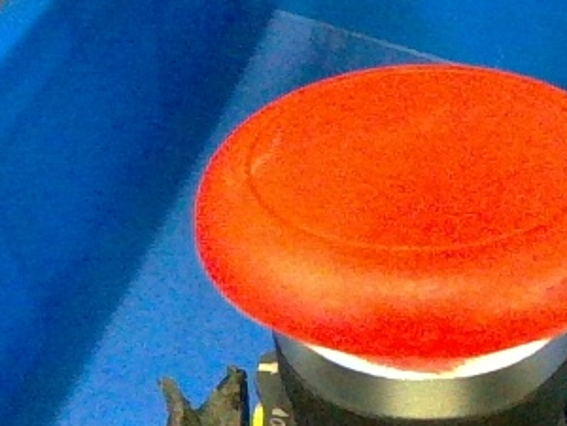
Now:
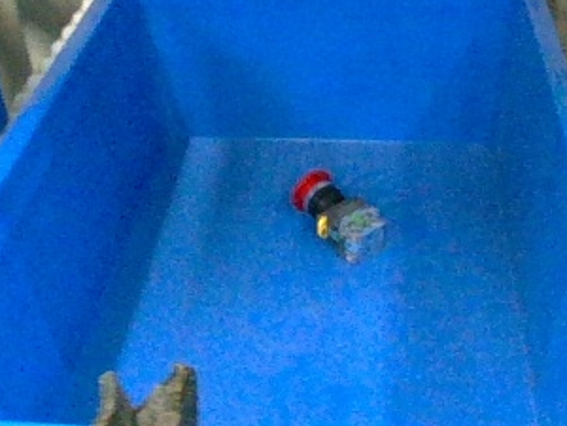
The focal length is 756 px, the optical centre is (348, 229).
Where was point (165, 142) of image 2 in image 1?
[242, 12]
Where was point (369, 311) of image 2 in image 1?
hidden
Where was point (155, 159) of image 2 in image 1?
[224, 35]
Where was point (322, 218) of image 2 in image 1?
hidden
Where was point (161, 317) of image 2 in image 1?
[179, 270]
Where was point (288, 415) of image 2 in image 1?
out of view
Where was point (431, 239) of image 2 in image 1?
hidden
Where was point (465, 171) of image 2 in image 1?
out of view
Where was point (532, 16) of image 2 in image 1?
out of view
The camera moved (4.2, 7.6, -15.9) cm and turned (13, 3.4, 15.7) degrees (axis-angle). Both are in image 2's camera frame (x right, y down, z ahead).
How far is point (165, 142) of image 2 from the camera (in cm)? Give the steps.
In image 1: (242, 12)
Lens distortion: small
Corrected for the turn = (242, 12) rotated by (-13, -3.4, -15.7) degrees = (170, 227)
Shift in y = 227 - 142 = 85 px
Pixels from centre = 227 - 229 = -2 px
Depth = (focal length × move down - pixels from centre × move ahead) / shift = (756 × 7.6 - (-2) × (-15.9)) / 85 = (5745.6 - 31.8) / 85 = 5713.8 / 85 = 67.2 cm
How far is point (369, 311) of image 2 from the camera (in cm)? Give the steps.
In image 1: hidden, so can't triangulate
Depth by eye ≈ 54.9 cm
